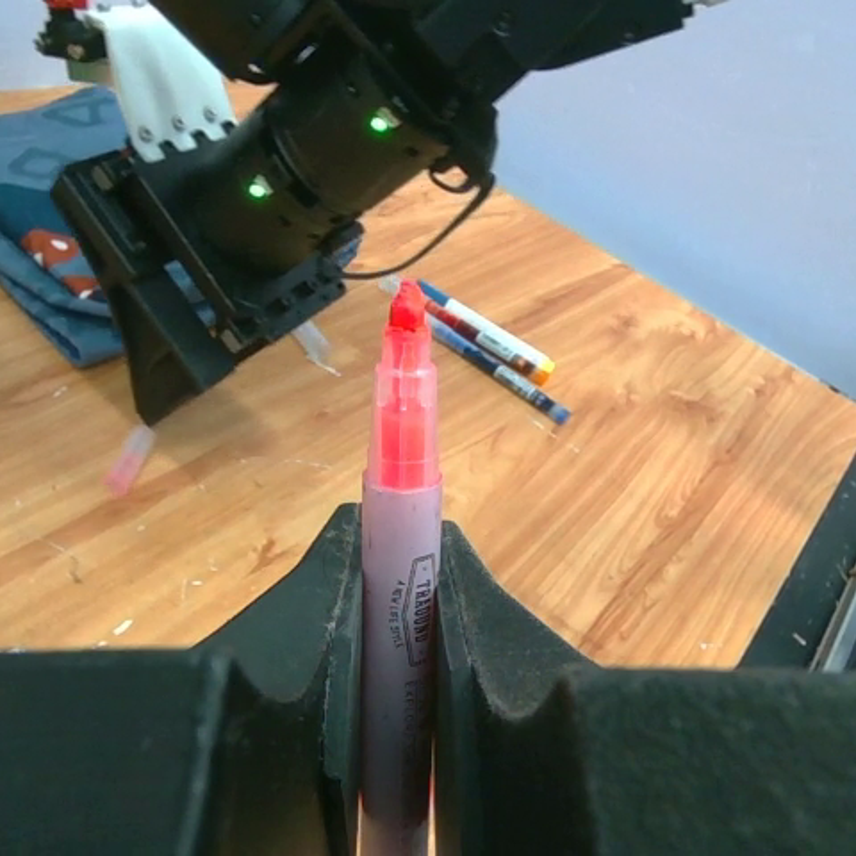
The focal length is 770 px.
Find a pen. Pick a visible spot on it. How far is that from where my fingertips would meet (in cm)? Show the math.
Where the fingertips would meet: at (402, 532), depth ~ 14.9 cm
Pen: at (400, 489), depth ~ 9.9 cm
Forward = object depth - fingertip depth = 9.9 - 14.9 = -5.0 cm
Right of the fingertips ~ 0.0 cm
Down from the fingertips ~ -1.2 cm
Straight-line distance = sqrt(forward**2 + right**2 + down**2) = sqrt((-5.0)**2 + 0.0**2 + (-1.2)**2) = 5.1 cm
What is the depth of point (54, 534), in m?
0.34
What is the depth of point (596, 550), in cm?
43.6
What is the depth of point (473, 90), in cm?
24.5
